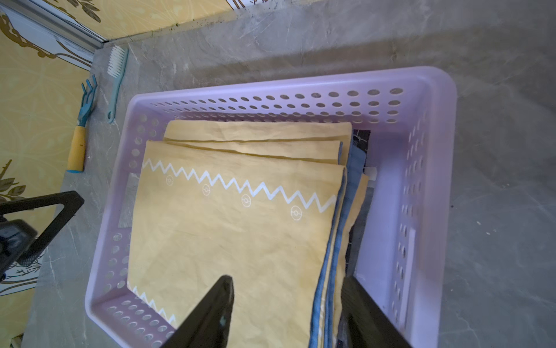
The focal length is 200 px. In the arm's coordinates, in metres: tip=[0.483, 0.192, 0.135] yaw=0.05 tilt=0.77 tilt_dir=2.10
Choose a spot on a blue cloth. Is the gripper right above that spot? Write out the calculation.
Blue cloth: pixel (337, 241)
Spot straight below the gripper: (313, 263)
Offset right in the picture: about 0.019 m
Offset up in the picture: about 0.015 m
Picture right, in the arm's axes = (cos(yaw), sin(yaw)) = (cos(0.05), sin(0.05)) = (0.999, 0.050)
Picture up, in the arm's axes = (-sin(yaw), cos(yaw)) = (-0.050, 0.999)
Move = offset right * picture right + offset up * picture up = 0.019 * (0.999, 0.050) + 0.015 * (-0.050, 0.999) = (0.018, 0.016) m
New position = tip + move = (0.483, 0.192) + (0.018, 0.016) = (0.501, 0.208) m
Distance to move = sqrt(0.018^2 + 0.016^2) = 0.024 m
Lined up (within 0.02 m)? 0.024 >= 0.02, so no
